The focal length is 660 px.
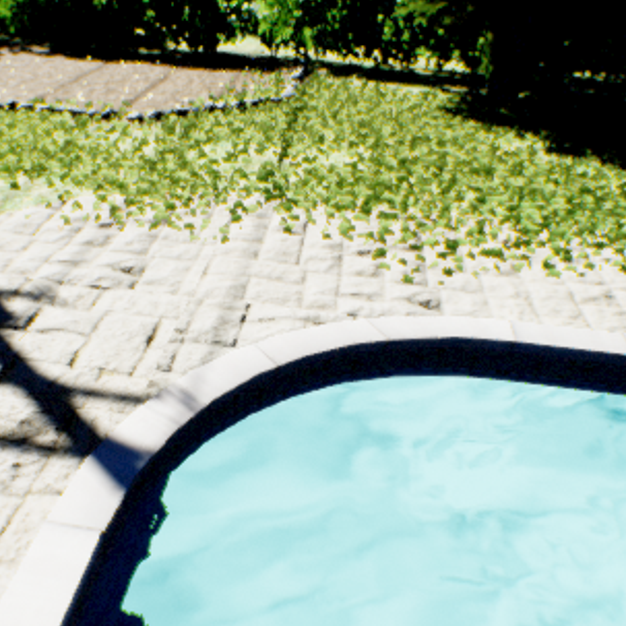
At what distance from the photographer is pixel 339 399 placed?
5.15 meters

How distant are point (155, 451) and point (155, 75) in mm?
10642

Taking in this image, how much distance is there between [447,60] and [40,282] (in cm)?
1142

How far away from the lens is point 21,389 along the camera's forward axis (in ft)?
13.2

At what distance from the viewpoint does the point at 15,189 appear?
6999 millimetres

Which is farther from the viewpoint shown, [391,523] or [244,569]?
[391,523]

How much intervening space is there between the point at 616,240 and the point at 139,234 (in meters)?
4.79

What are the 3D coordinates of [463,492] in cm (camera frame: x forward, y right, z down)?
(593, 131, 161)

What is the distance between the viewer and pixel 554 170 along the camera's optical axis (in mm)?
8941

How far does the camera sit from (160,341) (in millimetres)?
4659

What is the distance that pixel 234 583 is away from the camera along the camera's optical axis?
17.8 ft

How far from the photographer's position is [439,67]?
14.0 m

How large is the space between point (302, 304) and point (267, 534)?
6.41ft

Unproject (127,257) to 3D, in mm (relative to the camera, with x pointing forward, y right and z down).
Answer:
(5797, -1676, -488)

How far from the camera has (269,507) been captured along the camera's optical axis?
208 inches

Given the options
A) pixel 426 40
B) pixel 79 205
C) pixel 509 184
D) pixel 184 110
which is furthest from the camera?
pixel 426 40

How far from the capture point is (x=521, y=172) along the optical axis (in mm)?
8705

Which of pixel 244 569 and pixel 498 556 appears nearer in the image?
pixel 244 569

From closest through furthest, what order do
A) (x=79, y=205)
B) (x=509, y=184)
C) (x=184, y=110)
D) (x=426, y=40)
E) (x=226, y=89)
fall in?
(x=79, y=205)
(x=509, y=184)
(x=184, y=110)
(x=226, y=89)
(x=426, y=40)

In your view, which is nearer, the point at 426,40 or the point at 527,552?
the point at 527,552

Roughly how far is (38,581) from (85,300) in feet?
8.83

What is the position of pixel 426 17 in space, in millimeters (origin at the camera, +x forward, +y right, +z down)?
(11100, 1728, -4644)

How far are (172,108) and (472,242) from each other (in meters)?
5.97
